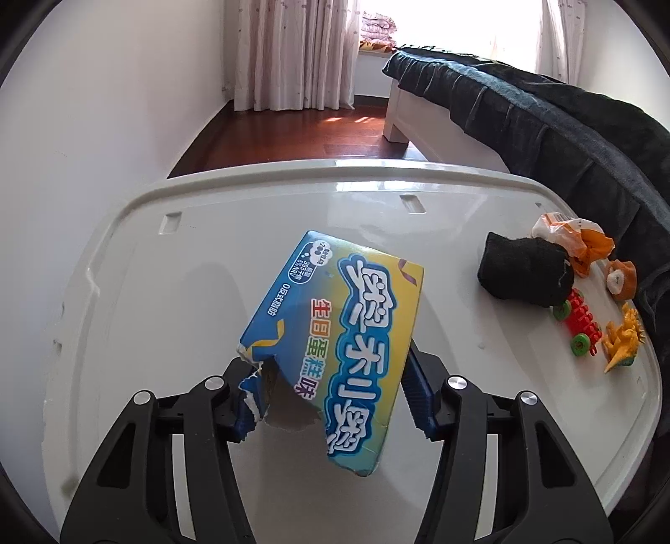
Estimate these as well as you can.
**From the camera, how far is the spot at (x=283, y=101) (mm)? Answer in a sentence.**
The estimated depth of the spot at (x=283, y=101) from the camera is 1382mm.

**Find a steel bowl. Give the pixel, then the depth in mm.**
I can't tell, because I don't see any steel bowl.

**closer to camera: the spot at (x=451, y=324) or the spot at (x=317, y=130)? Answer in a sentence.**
Depth-wise, of the spot at (x=451, y=324) and the spot at (x=317, y=130), the nearer is the spot at (x=451, y=324).

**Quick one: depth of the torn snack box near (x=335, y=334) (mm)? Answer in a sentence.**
The torn snack box near (x=335, y=334) lies at roughly 80mm from the camera.

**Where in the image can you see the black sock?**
(x=523, y=270)

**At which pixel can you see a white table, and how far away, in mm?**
(x=209, y=259), 173mm

